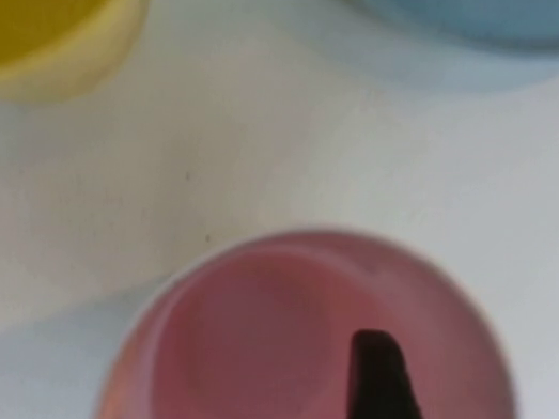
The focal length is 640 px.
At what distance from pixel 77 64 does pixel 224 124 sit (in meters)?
0.051

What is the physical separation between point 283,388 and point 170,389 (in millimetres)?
35

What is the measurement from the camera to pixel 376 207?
21.8cm

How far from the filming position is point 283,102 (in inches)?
8.39

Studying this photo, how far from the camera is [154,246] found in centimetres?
21.1

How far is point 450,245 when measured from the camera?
22.2 cm

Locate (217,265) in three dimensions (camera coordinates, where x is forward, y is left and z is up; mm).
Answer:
(203, 20, -18)

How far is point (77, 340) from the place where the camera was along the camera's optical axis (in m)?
0.207

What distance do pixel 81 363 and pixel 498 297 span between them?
141 mm

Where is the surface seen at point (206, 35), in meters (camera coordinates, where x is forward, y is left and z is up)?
(0.210, 0.024, 0.056)

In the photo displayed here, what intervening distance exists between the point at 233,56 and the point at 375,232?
75 millimetres

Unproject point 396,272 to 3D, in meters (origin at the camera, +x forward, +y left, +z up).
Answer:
(0.214, -0.038, -0.021)

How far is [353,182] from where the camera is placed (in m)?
0.217

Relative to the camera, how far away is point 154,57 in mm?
209

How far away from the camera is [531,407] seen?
0.226m

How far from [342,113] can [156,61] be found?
6.3 cm

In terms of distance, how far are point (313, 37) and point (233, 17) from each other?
27 mm

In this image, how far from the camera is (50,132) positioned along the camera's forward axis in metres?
0.206
